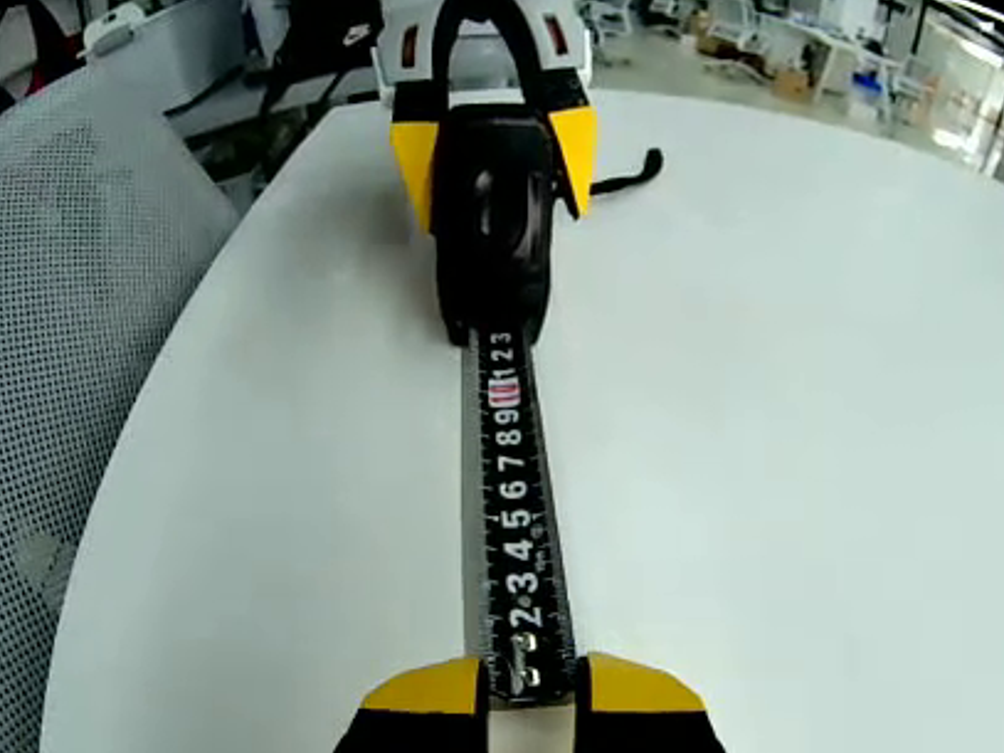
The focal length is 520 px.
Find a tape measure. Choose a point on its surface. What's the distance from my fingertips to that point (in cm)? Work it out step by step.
Where the fingertips would meet: at (548, 640), depth ~ 12.5 cm
Tape measure: at (531, 648), depth ~ 12.0 cm
Forward = object depth - fingertip depth = 12.0 - 12.5 = -0.5 cm
Right of the fingertips ~ -0.4 cm
Down from the fingertips ~ 0.0 cm
Distance = sqrt(forward**2 + right**2 + down**2) = sqrt((-0.5)**2 + (-0.4)**2 + 0.0**2) = 0.6 cm
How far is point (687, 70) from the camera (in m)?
3.258
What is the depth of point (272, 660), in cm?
12.3
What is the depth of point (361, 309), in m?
0.227
